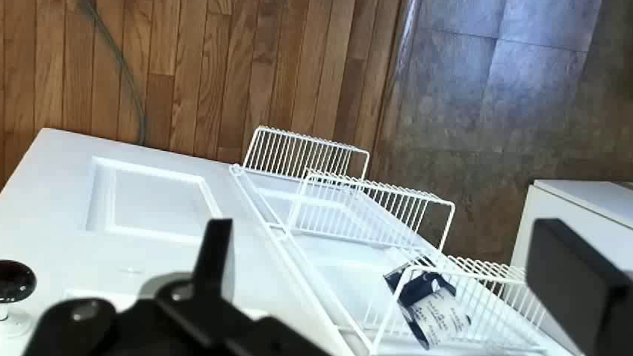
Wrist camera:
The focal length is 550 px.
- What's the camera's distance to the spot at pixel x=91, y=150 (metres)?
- 1.064 m
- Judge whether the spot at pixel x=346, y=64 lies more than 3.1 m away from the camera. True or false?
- false
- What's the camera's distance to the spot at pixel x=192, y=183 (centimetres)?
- 99.8 cm
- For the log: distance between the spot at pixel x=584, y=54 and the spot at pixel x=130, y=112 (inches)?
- 46.7 in
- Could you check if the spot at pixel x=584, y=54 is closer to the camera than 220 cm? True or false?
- true
